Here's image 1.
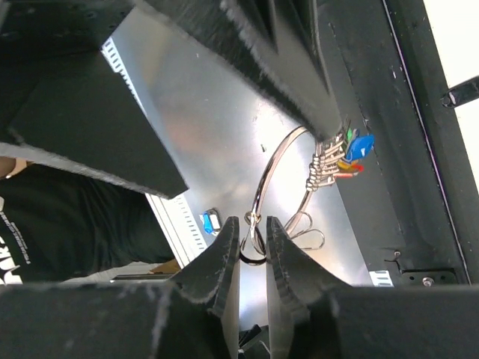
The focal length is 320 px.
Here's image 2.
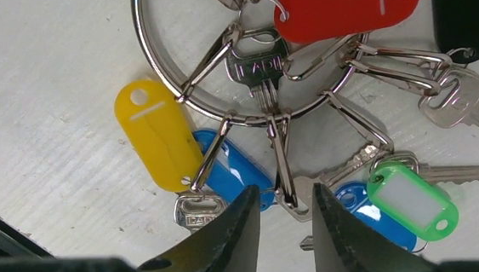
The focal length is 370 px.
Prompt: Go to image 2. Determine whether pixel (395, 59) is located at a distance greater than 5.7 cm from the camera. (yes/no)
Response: Yes.

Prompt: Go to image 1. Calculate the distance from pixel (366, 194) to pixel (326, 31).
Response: Somewhere around 22.3 cm.

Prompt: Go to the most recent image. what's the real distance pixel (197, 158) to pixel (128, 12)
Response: The distance is about 6.1 cm.

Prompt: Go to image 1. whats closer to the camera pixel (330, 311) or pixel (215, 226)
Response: Pixel (330, 311) is nearer the lens.

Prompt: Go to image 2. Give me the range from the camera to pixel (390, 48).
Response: 13.0 cm from the camera.

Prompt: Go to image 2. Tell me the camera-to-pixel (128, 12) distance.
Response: Approximately 14.0 cm.

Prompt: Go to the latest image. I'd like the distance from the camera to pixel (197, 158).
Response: 15.6 cm or so.

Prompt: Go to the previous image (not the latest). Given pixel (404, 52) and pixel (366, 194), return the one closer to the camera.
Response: The nearer one is pixel (404, 52).

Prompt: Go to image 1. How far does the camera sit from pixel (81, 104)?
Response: Maybe 14.1 cm.

